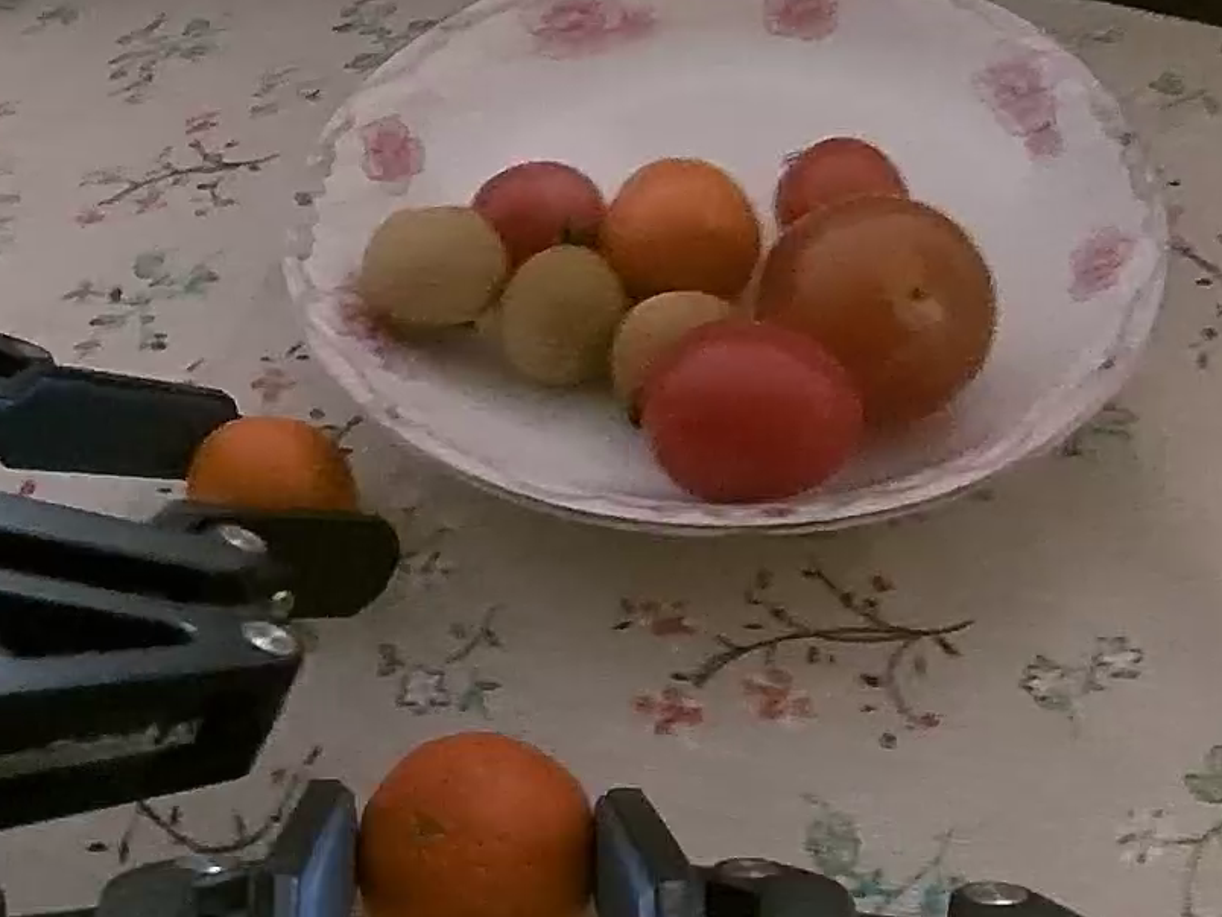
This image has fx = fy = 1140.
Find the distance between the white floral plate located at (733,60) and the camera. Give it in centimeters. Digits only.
26.5

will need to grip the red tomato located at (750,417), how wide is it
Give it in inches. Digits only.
1.3

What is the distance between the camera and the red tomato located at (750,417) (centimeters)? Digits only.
16.8

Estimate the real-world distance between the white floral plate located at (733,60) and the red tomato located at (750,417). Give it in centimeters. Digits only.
14.5

